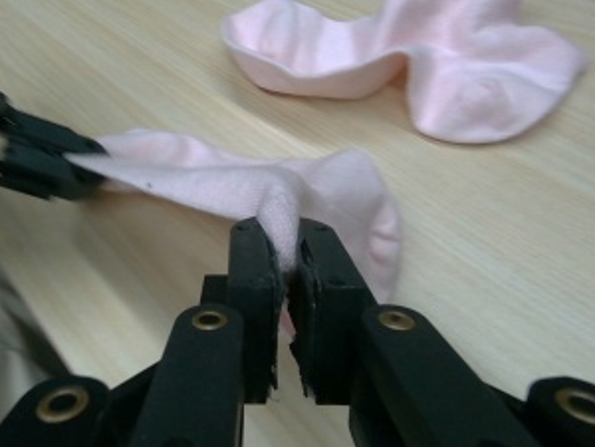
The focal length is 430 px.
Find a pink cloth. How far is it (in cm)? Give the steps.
Pixel: (494, 70)
Edge pixels: (238, 65), (584, 65)
Apparent span = 584 - 238 = 346 px
Real span ≈ 15.5 cm
Depth = focal length * real span / apparent span = 430 * 15.5 / 346 = 19.3 cm
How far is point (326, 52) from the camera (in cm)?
22.3
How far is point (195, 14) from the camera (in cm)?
26.5
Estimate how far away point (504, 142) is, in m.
0.18
